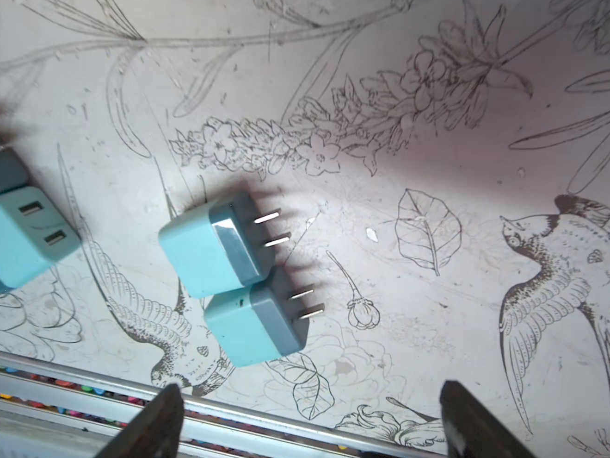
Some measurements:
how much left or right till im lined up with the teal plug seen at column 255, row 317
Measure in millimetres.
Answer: Just about 31 mm left.
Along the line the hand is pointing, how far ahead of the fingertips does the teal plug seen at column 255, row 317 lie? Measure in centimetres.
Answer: Estimated 6 cm.
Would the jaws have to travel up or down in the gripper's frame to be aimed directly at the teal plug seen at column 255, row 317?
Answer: The gripper should go down.
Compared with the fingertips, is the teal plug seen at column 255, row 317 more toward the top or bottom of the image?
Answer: The teal plug seen at column 255, row 317 is closer to the top edge than the fingertips.
